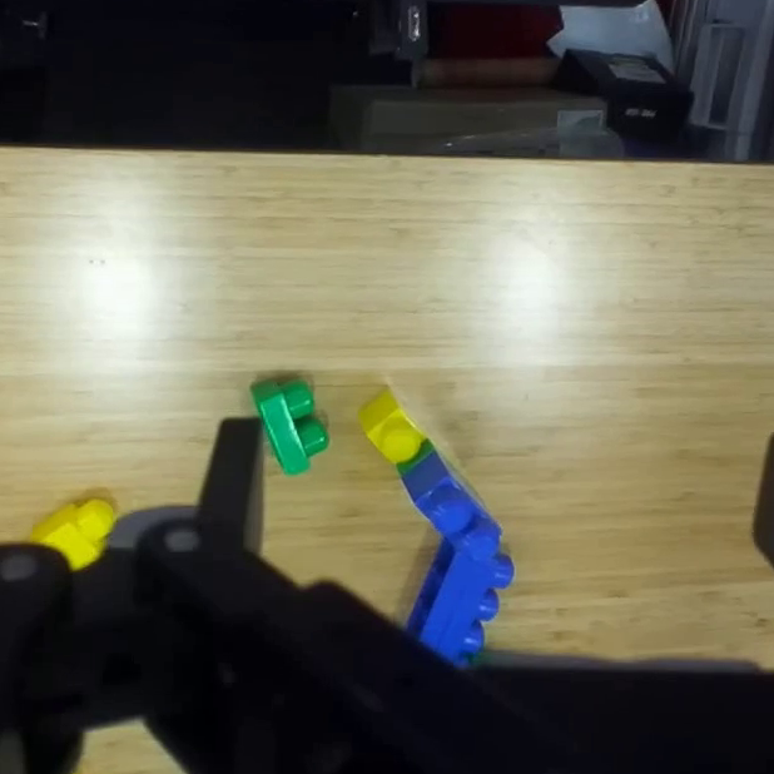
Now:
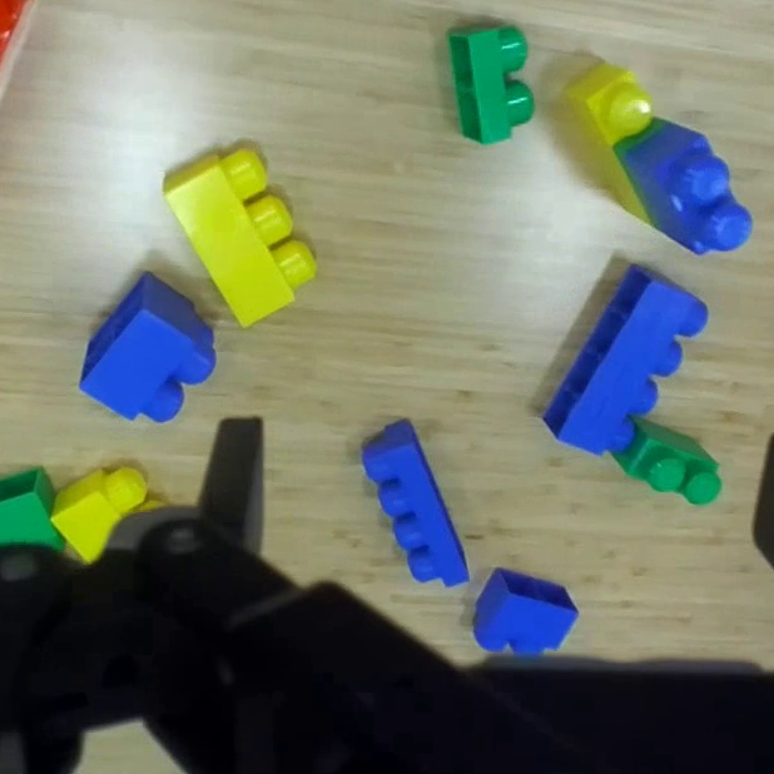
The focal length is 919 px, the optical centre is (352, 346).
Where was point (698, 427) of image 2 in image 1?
[532, 647]
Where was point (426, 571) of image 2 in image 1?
out of view
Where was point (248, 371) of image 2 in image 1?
hidden
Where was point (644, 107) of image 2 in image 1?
[411, 439]
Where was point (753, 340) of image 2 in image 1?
[567, 573]
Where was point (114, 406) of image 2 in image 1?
hidden
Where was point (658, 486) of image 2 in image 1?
hidden
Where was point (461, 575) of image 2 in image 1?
out of view
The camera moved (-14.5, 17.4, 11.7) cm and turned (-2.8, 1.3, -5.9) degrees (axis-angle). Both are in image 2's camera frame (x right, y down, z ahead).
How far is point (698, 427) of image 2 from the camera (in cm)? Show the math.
Same point in image 1: (532, 647)
Lens distortion: small
Corrected for the turn = (532, 647) rotated by (2.8, -1.3, 5.9) degrees = (479, 612)
Shift in x = 479 - 698 = -219 px
Pixels from centre = 479 - 352 = 127 px
Depth = (focal length * move right - pixels from centre * move ahead) / shift = (919 * (-14.5) - 127 * 11.7) / (-219) = (-13325.5 - 1485.9) / (-219) = -14811.4 / (-219) = 67.6 cm
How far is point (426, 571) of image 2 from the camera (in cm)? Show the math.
Same point in image 1: out of view, so can't triangulate
Depth by eye ≈ 66.8 cm
